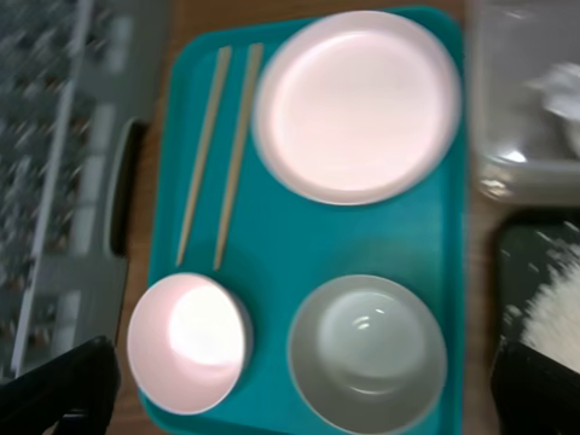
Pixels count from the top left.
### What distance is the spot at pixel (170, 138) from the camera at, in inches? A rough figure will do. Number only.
17

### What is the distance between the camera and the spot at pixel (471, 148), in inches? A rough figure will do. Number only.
13

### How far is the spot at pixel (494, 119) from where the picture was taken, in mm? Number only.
327

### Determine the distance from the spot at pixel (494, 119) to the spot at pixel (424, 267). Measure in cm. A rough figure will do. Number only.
14

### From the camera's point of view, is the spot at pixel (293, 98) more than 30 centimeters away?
yep

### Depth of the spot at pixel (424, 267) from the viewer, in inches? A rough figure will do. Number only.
13

